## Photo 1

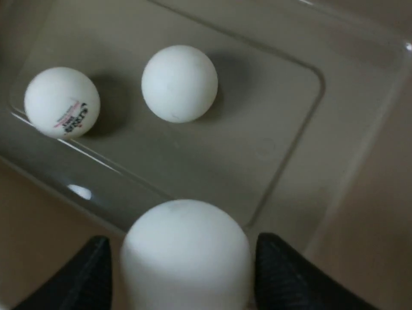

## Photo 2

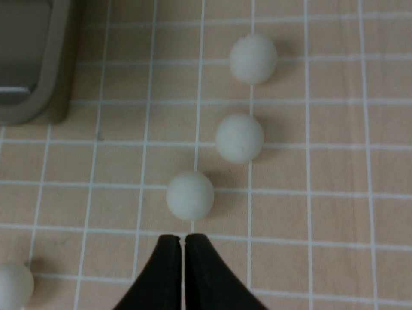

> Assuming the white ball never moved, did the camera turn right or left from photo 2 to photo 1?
right
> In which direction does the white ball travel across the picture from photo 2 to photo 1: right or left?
left
